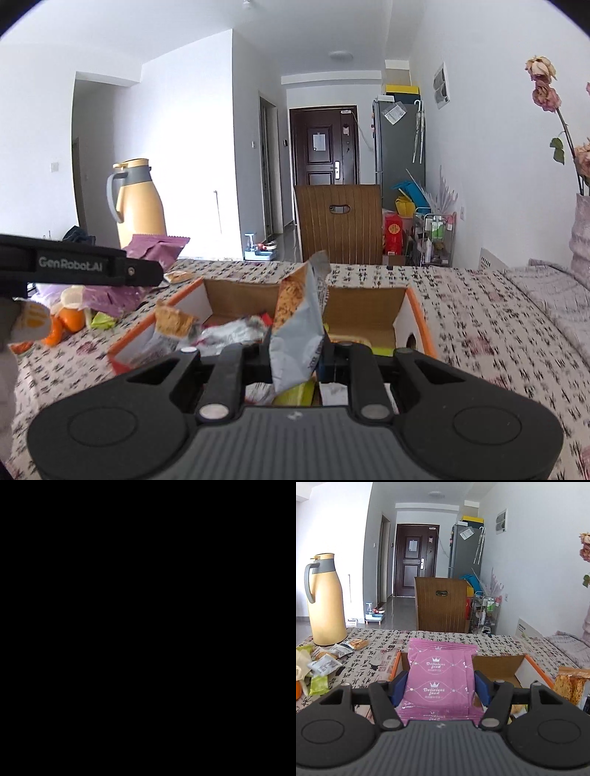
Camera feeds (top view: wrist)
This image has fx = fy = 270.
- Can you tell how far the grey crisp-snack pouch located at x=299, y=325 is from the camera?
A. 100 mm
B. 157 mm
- A.
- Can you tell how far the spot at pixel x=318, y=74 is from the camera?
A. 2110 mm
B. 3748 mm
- B.
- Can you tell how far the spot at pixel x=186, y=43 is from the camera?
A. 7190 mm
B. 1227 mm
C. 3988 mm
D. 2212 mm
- D.
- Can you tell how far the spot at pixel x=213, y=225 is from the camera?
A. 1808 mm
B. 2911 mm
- B.
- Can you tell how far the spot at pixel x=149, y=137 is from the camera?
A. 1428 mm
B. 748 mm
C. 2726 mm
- C.
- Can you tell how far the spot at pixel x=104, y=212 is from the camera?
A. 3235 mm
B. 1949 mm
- A.
